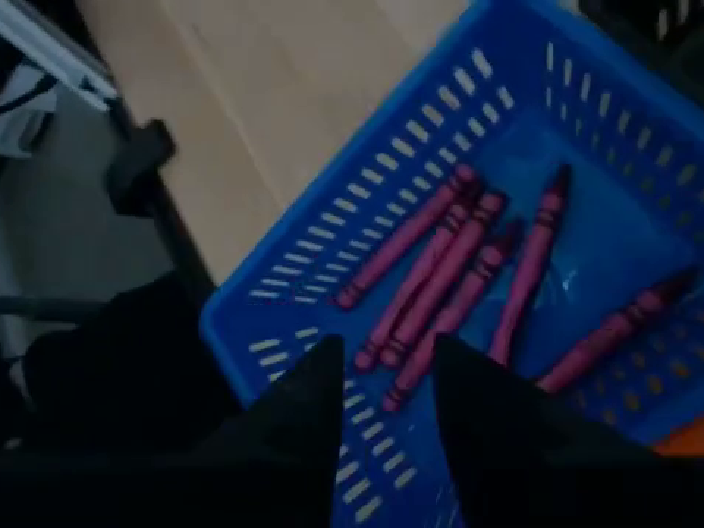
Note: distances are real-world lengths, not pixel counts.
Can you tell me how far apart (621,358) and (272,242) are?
0.404 feet

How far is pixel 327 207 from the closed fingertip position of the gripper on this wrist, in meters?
0.072

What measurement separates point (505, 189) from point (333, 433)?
5.38 inches

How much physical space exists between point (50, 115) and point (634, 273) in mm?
2050

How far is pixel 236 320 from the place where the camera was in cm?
18.3

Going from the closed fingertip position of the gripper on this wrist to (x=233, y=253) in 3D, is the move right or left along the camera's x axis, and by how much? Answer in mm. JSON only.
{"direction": "left", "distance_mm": 71}

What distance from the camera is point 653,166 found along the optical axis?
13.0 cm

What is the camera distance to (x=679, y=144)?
0.111m

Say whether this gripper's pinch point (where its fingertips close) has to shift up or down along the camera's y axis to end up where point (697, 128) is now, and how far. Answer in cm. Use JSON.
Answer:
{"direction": "up", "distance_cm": 4.8}

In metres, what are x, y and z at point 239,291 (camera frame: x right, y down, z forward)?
(-0.042, 0.010, 0.177)

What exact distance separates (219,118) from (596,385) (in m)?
0.217

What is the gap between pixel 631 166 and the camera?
0.142 metres

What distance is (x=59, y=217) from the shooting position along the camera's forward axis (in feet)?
5.484

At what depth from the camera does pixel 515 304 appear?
173 mm

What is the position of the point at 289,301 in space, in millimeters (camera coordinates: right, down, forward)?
(-26, 16, 201)

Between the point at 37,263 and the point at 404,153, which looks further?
the point at 37,263

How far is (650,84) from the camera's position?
0.108 m

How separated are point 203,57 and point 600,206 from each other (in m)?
0.218

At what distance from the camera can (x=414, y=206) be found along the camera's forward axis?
0.192 metres

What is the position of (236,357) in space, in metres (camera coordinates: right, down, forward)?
(-0.042, 0.034, 0.174)

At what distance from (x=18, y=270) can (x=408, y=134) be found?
2101 millimetres

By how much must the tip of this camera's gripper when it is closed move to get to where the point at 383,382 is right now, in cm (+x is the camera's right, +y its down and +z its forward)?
(0.4, 3.1, 9.4)

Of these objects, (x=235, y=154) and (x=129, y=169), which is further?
(x=129, y=169)

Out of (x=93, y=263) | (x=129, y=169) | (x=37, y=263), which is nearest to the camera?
(x=129, y=169)

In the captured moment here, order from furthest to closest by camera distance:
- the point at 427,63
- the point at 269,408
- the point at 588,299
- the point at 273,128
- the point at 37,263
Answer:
the point at 37,263 > the point at 273,128 > the point at 588,299 > the point at 427,63 > the point at 269,408

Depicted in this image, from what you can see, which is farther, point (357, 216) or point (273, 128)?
point (273, 128)

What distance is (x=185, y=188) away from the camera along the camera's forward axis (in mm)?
268
